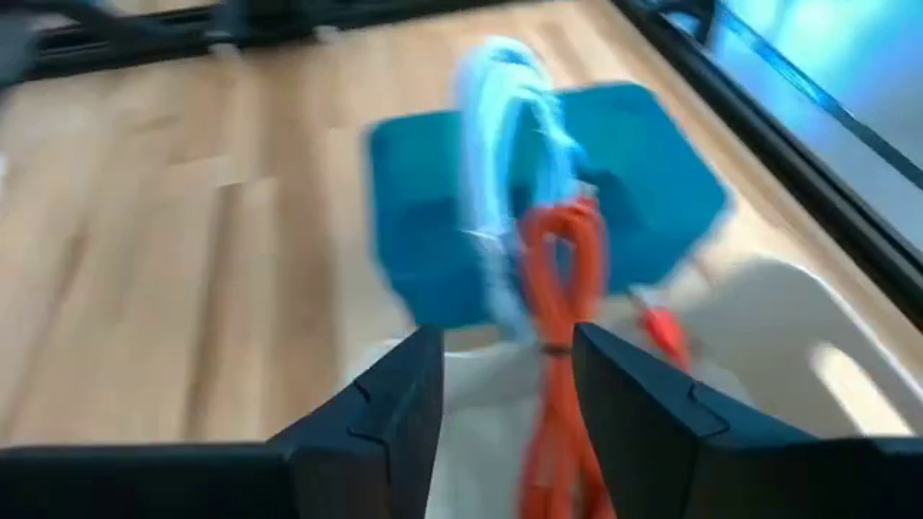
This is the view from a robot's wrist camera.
1. L/R offset to the white bin at <789, 353> from the tips?
Right: 131mm
2. What's the vertical misalignment between the gripper heading and the white bin at <789, 353>, seen in the wrist cam?
Down: 55mm
3. How far into the scene is the white bin at <789, 353>, counting from the camera?
206mm
